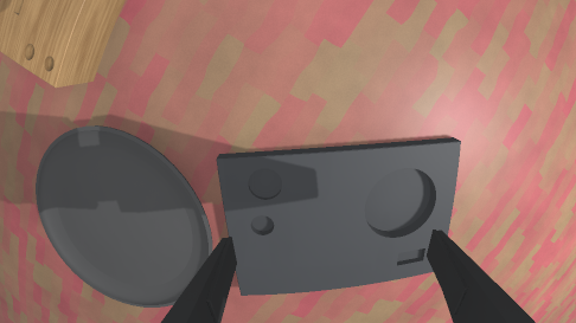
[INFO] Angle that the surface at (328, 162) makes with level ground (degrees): 0
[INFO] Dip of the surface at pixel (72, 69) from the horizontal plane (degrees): 90
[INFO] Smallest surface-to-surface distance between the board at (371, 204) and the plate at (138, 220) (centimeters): 1.1
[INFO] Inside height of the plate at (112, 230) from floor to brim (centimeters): 0.9
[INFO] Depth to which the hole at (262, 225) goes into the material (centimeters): 0.5
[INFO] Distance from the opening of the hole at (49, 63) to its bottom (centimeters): 0.7
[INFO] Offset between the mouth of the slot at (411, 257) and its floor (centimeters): 0.5
